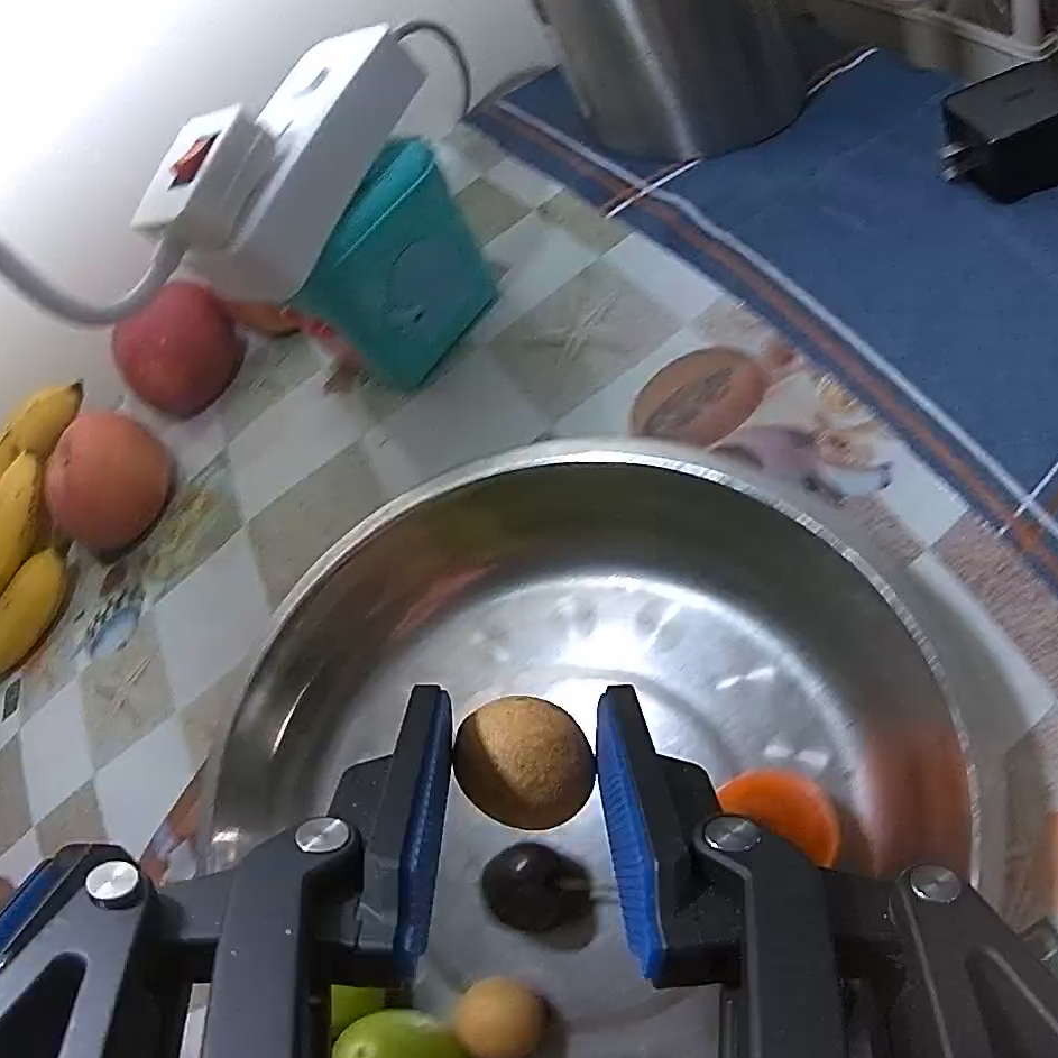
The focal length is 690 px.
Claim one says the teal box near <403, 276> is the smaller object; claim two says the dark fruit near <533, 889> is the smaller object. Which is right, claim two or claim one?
claim two
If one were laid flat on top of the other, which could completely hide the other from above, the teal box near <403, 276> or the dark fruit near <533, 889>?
the teal box
